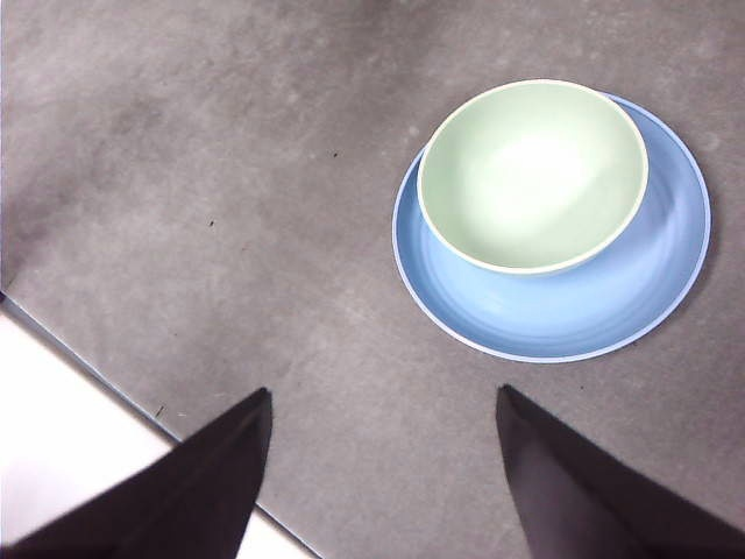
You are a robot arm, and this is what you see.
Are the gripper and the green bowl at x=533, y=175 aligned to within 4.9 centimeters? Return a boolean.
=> false
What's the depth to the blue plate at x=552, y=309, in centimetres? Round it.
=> 35 centimeters
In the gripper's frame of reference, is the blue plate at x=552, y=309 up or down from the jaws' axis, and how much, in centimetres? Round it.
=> 7 centimeters down
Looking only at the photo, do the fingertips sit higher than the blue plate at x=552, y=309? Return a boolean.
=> false
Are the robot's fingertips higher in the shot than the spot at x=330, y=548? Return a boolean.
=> true
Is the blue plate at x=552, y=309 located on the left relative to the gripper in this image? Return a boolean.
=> false
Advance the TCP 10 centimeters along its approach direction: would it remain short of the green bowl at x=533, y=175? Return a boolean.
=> true
